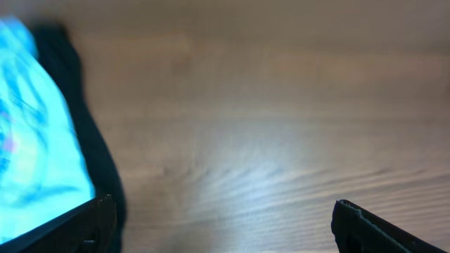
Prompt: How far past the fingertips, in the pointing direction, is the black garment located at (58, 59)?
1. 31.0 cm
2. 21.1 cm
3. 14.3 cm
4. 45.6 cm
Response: 1

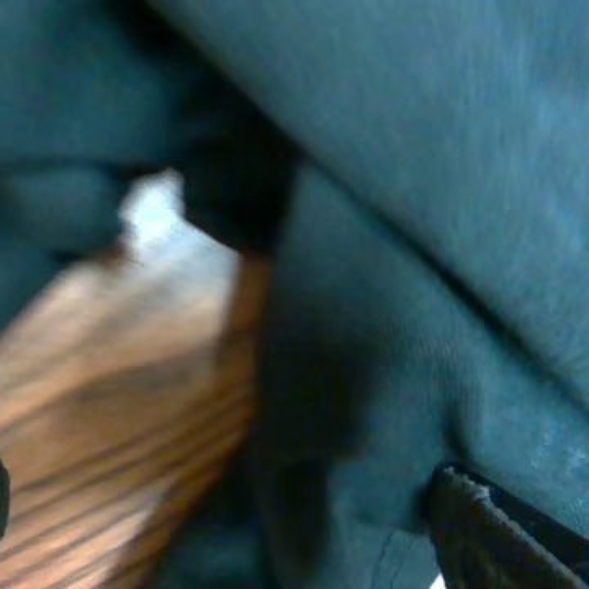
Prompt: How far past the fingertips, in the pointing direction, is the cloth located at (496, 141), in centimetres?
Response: 2.2 cm

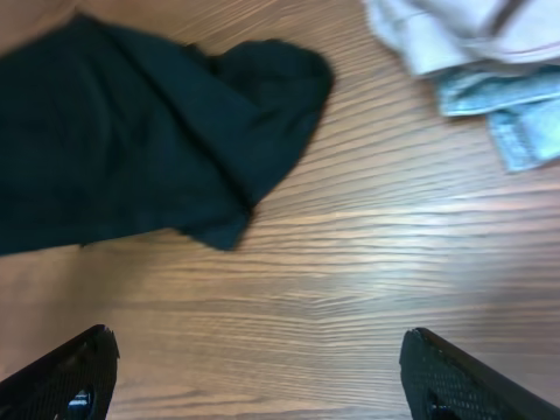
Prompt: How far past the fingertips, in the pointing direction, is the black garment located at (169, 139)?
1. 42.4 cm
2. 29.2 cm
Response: 2

